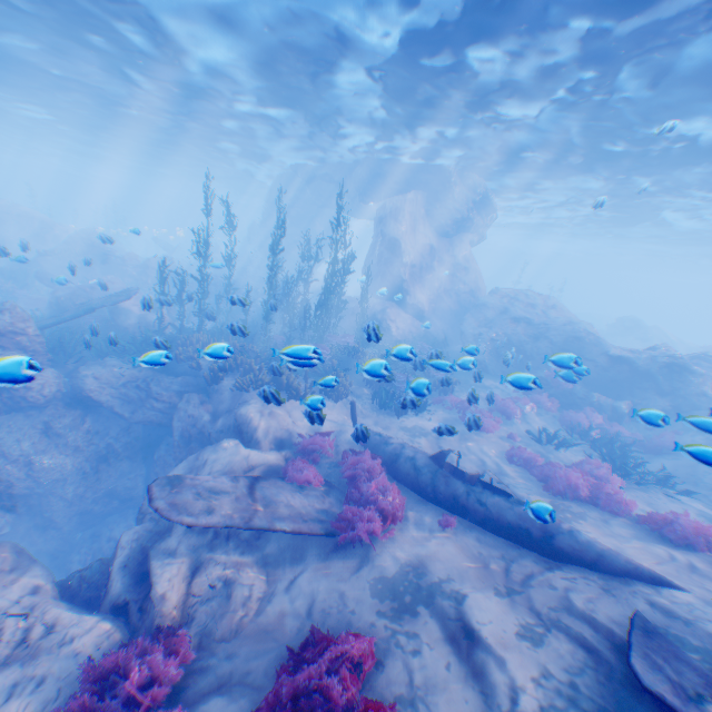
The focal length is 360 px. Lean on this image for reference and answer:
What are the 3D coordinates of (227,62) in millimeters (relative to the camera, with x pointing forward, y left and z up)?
(15141, 5465, 12467)

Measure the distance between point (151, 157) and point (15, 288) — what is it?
79.1ft

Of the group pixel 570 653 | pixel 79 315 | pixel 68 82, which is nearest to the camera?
pixel 570 653

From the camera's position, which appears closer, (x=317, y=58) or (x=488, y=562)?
(x=488, y=562)

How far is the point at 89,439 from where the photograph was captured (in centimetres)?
1288

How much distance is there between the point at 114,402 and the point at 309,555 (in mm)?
10217

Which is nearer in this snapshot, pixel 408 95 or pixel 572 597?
pixel 572 597

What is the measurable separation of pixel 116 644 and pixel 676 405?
2114 centimetres

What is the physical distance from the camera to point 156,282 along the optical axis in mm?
27609

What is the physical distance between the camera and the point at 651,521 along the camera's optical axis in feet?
27.8

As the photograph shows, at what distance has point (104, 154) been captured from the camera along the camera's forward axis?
41781 millimetres

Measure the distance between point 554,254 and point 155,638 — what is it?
77094 millimetres

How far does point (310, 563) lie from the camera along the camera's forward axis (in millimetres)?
6898

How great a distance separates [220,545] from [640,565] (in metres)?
7.71

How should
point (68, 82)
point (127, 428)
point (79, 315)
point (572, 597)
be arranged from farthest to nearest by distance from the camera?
point (68, 82) → point (79, 315) → point (127, 428) → point (572, 597)

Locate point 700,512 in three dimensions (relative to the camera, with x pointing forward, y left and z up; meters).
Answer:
(10.52, -10.18, -4.62)

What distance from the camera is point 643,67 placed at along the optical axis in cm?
1101

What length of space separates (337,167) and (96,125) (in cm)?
2032

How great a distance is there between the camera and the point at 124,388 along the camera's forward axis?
43.5ft

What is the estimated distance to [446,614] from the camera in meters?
5.31

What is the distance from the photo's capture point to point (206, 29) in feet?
42.5

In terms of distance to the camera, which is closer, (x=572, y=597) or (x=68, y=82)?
(x=572, y=597)

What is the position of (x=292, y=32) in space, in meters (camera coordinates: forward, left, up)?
(12.28, 2.21, 11.15)
